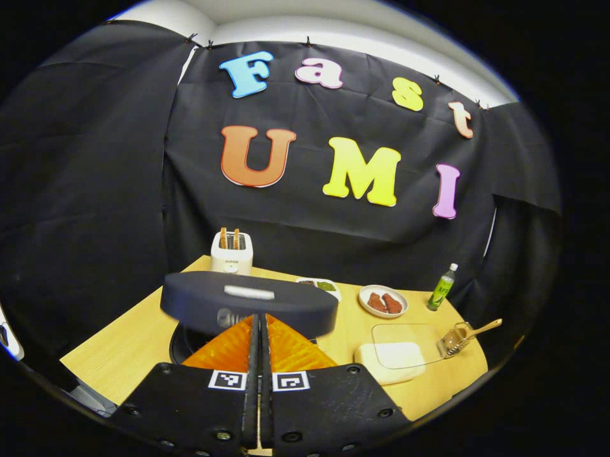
1. Estimate how far from the lens the spot at pixel <359, 306> is.
A) 62.6 cm
B) 88.6 cm
A)
2. Tell me: the spot at pixel <258, 327> or the spot at pixel <285, 162>, which is nearer the camera?
A) the spot at pixel <258, 327>
B) the spot at pixel <285, 162>
A)
3. Give me the range from the camera to the spot at pixel <427, 174>.
A) 49.6 cm
B) 77.2 cm
B)
4. How far does the spot at pixel <389, 270> lie from the point of view of this shot?
A) 89.9 cm
B) 41.2 cm
A)
5. Estimate how far from the lens the spot at pixel <180, 249> is.
A) 120.3 cm
B) 41.4 cm
C) 59.1 cm
D) 84.3 cm
D)
